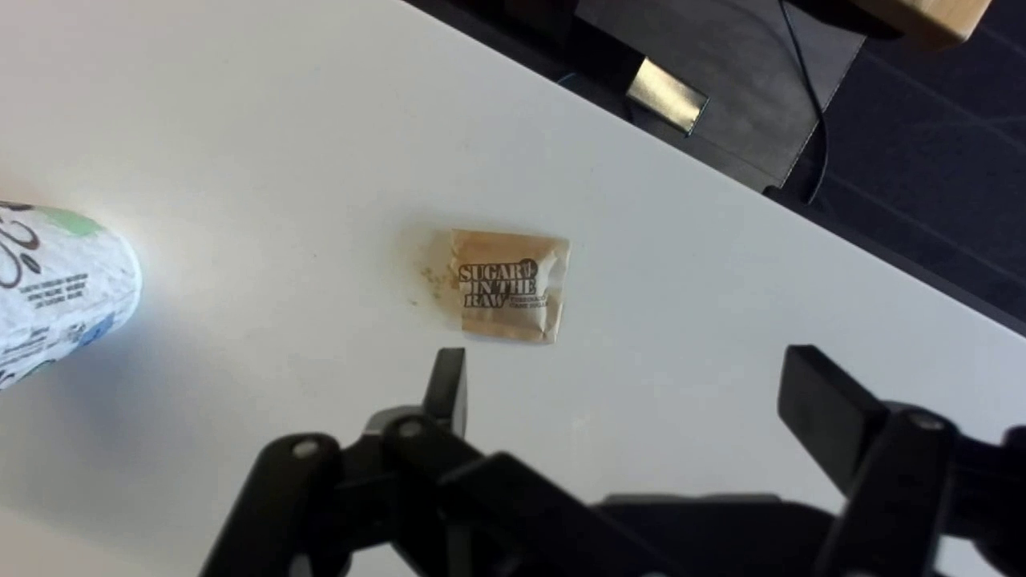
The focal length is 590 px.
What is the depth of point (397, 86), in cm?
26.3
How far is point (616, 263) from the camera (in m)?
0.28
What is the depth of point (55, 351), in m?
0.21
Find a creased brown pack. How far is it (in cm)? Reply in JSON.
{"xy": [507, 267], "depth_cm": 26.5}
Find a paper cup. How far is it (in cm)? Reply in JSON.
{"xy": [69, 265], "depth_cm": 21.8}
